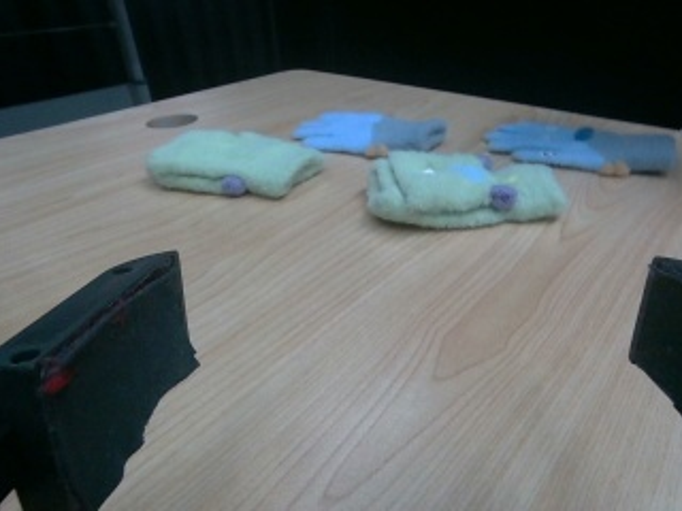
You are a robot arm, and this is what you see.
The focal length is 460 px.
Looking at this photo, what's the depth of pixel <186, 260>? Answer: Roughly 0.250 m
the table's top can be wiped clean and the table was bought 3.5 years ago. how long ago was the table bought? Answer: 3.5 years ago
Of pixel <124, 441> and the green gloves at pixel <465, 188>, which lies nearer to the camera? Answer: Pixel <124, 441>
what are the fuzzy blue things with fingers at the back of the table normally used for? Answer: keeping hands warm
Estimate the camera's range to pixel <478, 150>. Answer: Roughly 0.367 m
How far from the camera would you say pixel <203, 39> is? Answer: Roughly 1.911 m
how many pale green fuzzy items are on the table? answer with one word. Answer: two
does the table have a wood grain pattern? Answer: yes, the tabletop has a light wood grain pattern.
